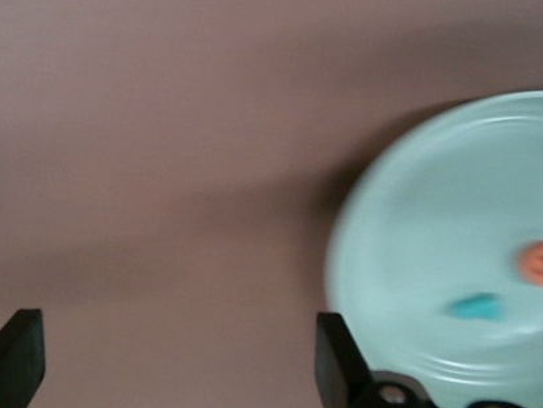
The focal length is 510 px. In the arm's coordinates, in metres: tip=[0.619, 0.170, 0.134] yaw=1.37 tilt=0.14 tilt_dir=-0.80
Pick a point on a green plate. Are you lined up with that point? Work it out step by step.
Green plate: at (424, 219)
Going straight down, the gripper lands at: (214, 190)
Error right in the picture: about 0.120 m
Error up in the picture: about -0.015 m
Picture right, in the arm's axes = (cos(yaw), sin(yaw)) = (cos(1.37), sin(1.37)) = (0.199, 0.980)
Picture up, in the arm's axes = (-sin(yaw), cos(yaw)) = (-0.980, 0.199)
Move = error right * picture right + error up * picture up = 0.120 * (0.199, 0.980) + (-0.015) * (-0.980, 0.199) = (0.039, 0.115) m
Target = tip + move = (0.619, 0.170) + (0.039, 0.115) = (0.658, 0.285) m
Distance to move = sqrt(0.039^2 + 0.115^2) = 0.121 m
Lined up (within 0.02 m)? 0.121 >= 0.02, so no
